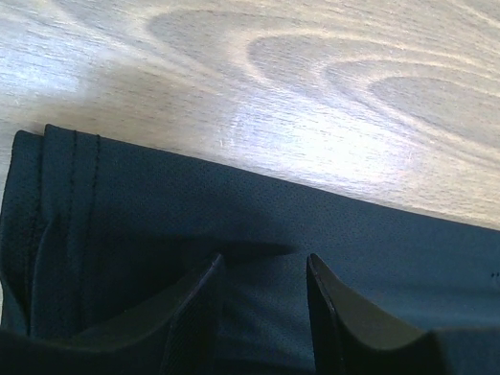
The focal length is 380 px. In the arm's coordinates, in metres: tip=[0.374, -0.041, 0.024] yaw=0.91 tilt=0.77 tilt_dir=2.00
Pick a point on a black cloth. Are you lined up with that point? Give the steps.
Black cloth: at (138, 213)
Where the gripper would land, going straight down: (251, 253)
Offset right in the image: about -0.044 m
Offset up in the image: about 0.023 m
Image right, in the arm's axes = (cos(yaw), sin(yaw)) = (cos(0.91), sin(0.91)) = (0.614, 0.790)
Image up, in the arm's axes = (-sin(yaw), cos(yaw)) = (-0.790, 0.614)
Move = offset right * image right + offset up * image up = -0.044 * (0.614, 0.790) + 0.023 * (-0.790, 0.614) = (-0.045, -0.021) m
Target = tip + move = (0.374, -0.041) + (-0.045, -0.021) = (0.329, -0.062) m
Distance to move = sqrt((-0.045)^2 + (-0.021)^2) = 0.050 m
Lined up (within 0.02 m)? 0.050 >= 0.02, so no
